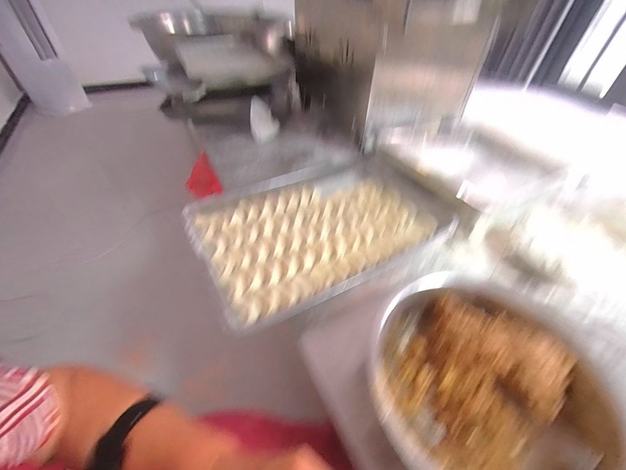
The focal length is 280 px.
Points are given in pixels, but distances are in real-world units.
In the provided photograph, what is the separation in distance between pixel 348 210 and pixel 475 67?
0.629 meters

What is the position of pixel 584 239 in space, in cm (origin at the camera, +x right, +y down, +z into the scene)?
(53.5, 0.9, 54.7)

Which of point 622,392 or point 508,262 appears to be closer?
point 622,392

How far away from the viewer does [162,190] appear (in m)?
1.513

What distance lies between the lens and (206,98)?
909 millimetres

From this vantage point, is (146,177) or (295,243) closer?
(295,243)

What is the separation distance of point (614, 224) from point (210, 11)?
1.652 m

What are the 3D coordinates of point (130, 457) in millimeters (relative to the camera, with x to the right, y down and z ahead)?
(-162, 197, 246)

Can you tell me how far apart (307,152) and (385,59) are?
0.313m

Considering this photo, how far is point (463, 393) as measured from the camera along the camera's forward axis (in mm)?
343

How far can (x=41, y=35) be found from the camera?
5.862 feet

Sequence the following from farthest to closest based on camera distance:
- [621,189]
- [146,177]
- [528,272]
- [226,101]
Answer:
[146,177] > [226,101] > [621,189] > [528,272]

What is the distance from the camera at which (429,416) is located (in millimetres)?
363

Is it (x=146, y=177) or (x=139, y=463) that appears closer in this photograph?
(x=139, y=463)

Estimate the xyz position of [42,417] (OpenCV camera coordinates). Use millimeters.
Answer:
(-227, 154, 234)

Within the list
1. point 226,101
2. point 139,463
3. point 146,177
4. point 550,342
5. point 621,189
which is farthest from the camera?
point 146,177

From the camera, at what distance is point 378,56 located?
2.276ft

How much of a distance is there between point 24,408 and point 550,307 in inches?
28.02

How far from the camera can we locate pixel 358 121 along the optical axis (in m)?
0.799

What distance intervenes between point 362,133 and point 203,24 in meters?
1.221

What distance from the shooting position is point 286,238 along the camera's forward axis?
1.864 ft

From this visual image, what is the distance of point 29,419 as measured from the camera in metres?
0.224

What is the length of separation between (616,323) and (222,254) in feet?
2.320
